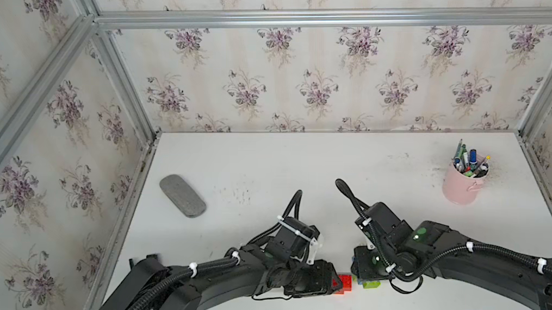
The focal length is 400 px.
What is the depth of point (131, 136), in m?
1.17
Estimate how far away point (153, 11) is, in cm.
96.6
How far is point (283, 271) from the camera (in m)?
0.68
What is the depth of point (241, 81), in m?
1.12
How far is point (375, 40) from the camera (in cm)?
104.4
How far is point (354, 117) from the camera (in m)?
1.23
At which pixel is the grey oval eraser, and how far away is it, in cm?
(180, 192), 104.0 cm
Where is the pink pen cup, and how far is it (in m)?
(463, 177), 0.979 m
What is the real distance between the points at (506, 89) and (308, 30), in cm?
59.7
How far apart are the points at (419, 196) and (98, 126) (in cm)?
85.2
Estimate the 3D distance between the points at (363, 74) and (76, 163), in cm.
75.3
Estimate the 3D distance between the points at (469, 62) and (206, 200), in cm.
80.5
